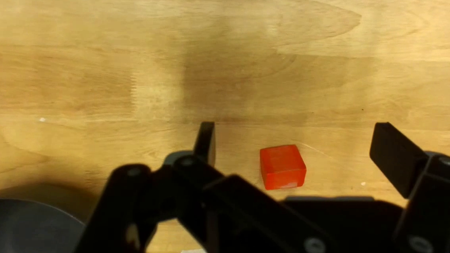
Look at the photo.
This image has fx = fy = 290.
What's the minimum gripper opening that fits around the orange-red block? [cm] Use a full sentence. Measured across, the orange-red block comes to 4.3 centimeters.
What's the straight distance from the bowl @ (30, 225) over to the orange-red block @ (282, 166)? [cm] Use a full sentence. The orange-red block lies at a distance from the bowl of about 26.7 centimeters.
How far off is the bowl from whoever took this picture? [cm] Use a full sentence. From the viewpoint of this photo, the bowl is 30.2 centimeters away.
